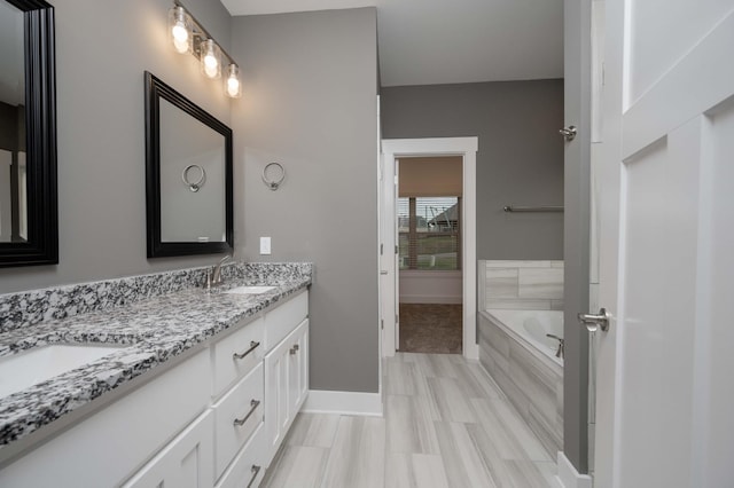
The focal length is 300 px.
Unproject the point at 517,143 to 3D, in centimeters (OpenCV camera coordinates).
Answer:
(147, -98, 295)

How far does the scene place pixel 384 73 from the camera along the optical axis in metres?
2.83

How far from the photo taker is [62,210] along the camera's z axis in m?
1.00

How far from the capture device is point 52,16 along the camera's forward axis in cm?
96

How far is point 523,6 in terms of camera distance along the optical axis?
2.03m

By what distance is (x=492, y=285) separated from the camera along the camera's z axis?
2.93 m

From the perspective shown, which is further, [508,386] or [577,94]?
[508,386]

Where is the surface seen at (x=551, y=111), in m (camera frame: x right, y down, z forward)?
(1.77, -1.28, 2.92)

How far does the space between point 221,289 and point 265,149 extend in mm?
970

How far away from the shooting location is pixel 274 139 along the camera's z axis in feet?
6.66

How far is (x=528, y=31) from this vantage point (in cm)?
227

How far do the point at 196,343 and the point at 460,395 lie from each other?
2007 millimetres

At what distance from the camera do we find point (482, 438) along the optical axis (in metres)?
1.73

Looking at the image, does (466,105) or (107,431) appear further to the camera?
(466,105)

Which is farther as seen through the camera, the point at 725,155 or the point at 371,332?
the point at 371,332

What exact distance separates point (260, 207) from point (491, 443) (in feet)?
6.51

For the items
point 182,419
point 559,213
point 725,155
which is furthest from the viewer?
point 559,213

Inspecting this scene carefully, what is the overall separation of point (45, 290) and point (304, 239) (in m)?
1.25

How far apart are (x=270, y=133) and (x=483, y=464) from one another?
2286 millimetres

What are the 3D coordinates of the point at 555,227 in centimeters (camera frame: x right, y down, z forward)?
(181, -16, 291)

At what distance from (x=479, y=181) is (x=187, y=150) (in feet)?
8.09

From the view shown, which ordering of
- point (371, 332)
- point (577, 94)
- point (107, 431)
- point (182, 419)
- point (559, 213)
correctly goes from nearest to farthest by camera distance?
point (107, 431) < point (182, 419) < point (577, 94) < point (371, 332) < point (559, 213)

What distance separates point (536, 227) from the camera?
116 inches
